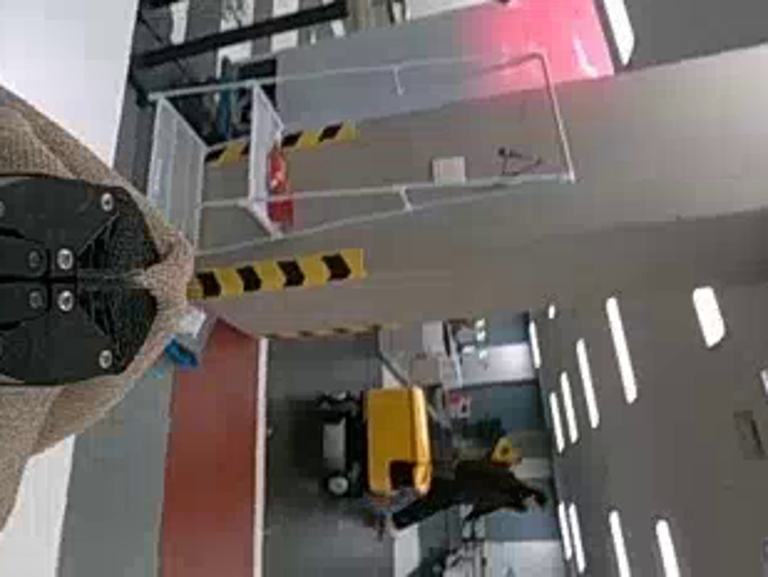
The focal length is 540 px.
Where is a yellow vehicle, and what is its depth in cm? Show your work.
Position in the image: (374, 421)
Edges: (372, 392), (381, 496)
Size in pixels = sqrt((381 - 372)^2 + (496 - 392)^2) = 104 px
True size ≈ 72.0 cm
Distance from the camera = focal length * true size / size in pixels = 540 * 72.0 / 104 = 373.8 cm
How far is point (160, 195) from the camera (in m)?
2.108
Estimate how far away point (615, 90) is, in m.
2.084
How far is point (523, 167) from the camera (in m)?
2.052
